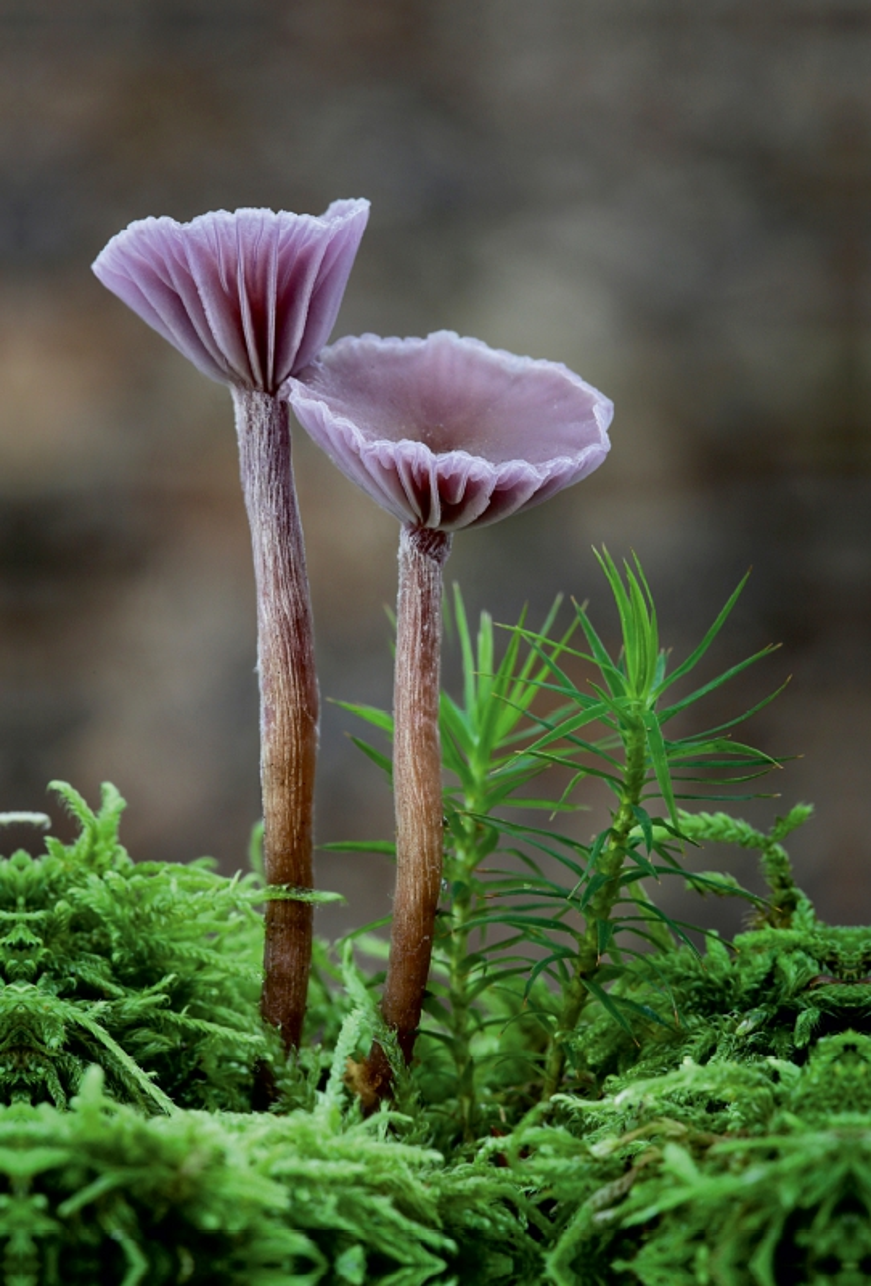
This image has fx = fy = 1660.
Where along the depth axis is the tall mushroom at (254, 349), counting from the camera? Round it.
14 cm

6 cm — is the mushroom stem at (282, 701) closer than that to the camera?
no

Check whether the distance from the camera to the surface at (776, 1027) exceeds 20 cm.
no

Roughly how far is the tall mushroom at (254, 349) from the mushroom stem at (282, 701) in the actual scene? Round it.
3 cm

